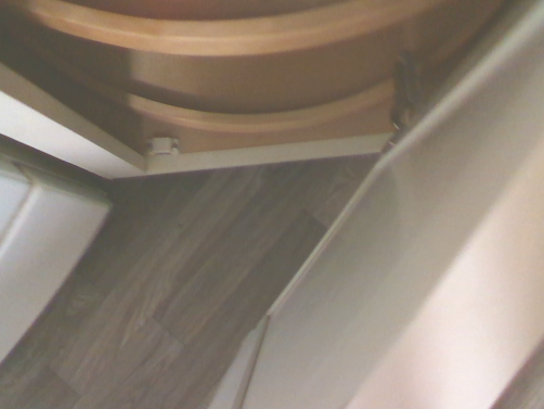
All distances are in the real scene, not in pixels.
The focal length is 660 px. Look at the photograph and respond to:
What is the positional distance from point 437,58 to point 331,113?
0.136 meters

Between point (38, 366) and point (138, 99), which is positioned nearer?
point (138, 99)

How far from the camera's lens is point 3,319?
0.735m

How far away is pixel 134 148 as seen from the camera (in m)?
0.825

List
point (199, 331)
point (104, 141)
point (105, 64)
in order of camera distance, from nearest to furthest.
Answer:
point (104, 141) → point (105, 64) → point (199, 331)

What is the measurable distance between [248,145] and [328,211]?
162mm

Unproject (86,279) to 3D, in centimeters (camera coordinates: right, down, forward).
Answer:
(-26.1, 10.5, 92.8)

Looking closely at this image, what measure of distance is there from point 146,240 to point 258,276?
165 millimetres

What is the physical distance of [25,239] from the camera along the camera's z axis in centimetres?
65.1

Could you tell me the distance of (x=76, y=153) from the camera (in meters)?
0.657

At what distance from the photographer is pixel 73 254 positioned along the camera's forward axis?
2.659 feet

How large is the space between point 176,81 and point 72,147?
0.194m

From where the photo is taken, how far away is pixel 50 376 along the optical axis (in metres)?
0.925

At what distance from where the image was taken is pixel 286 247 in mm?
925

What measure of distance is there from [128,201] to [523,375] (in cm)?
60.4

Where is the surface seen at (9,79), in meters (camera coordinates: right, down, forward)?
(-0.175, -0.083, 0.445)

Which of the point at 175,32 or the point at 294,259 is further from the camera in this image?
the point at 294,259

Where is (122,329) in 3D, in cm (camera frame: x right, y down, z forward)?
(-20.9, 17.5, 92.5)

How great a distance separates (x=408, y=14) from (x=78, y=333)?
0.674 m

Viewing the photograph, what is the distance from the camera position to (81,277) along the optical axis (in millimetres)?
928

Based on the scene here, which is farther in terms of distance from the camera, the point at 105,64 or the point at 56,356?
the point at 56,356

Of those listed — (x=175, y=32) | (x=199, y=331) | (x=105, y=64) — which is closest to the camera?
(x=175, y=32)

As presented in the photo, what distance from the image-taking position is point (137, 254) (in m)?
0.928
